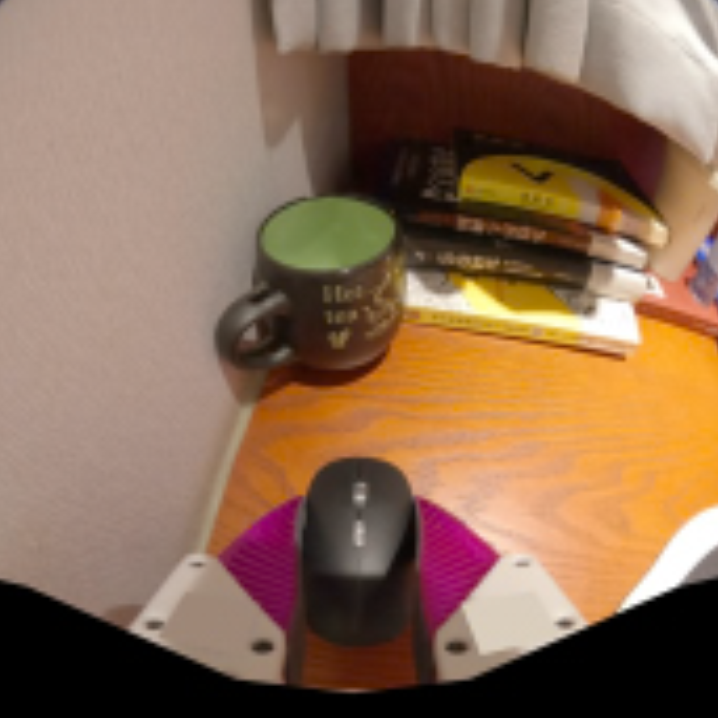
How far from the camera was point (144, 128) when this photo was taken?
0.098m

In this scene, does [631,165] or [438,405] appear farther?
[631,165]

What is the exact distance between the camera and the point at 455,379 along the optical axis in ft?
0.831

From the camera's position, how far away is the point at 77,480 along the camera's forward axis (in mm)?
95

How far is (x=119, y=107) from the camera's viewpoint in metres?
0.081

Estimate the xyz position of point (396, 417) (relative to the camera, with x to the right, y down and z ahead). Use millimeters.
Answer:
(25, 38, 238)

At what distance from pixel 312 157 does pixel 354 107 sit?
13.2 centimetres

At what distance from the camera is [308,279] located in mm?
178

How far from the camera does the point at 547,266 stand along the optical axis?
25.4cm

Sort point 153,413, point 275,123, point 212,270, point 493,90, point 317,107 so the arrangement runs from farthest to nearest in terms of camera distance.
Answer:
1. point 493,90
2. point 317,107
3. point 275,123
4. point 212,270
5. point 153,413

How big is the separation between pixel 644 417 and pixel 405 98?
38.9cm

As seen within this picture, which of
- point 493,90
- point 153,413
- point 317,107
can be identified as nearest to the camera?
point 153,413

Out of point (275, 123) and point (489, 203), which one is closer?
point (275, 123)

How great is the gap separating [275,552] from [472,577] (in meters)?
0.062

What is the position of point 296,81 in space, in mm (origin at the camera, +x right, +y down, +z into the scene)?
(-45, -203, 209)

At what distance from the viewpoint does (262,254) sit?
0.187m

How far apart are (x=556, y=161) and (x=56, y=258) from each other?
0.396 m

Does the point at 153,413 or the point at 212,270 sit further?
the point at 212,270

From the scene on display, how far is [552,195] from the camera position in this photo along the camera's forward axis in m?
0.244

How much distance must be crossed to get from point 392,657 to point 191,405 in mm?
176

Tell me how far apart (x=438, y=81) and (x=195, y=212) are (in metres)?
0.315

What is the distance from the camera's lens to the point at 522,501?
200mm

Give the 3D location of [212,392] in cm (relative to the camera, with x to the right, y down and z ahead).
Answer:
(-8.2, 1.9, 19.4)
